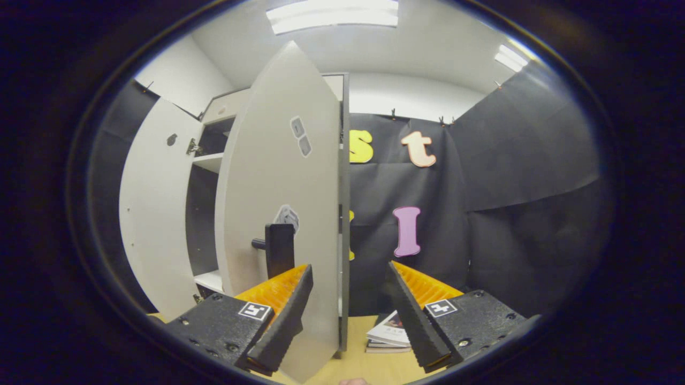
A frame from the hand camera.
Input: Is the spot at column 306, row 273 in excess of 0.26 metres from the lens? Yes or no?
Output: no
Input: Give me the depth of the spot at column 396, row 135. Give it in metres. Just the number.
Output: 0.98
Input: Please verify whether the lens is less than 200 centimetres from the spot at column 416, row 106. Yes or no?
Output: yes
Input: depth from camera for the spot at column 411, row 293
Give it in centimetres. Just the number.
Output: 9
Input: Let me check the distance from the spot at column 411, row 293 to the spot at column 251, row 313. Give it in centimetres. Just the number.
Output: 10
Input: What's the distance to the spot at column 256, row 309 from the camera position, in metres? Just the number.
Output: 0.06
